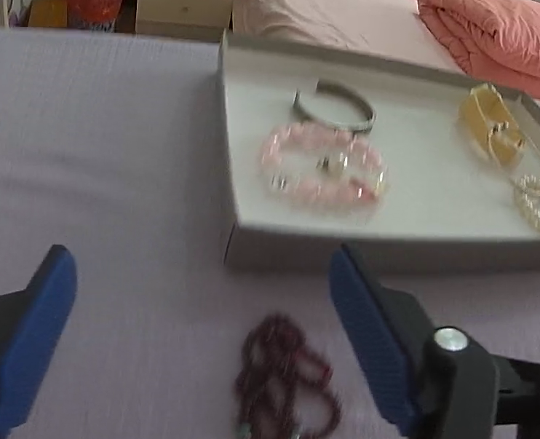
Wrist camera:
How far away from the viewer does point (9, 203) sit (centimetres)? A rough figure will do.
21 centimeters

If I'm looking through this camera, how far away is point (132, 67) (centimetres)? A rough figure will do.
33 centimeters

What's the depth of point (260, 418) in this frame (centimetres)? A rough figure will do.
17 centimeters

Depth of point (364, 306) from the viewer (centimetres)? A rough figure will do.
10 centimeters

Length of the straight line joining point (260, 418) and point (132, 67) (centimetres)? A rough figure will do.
28 centimeters

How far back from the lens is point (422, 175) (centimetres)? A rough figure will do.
32 centimeters

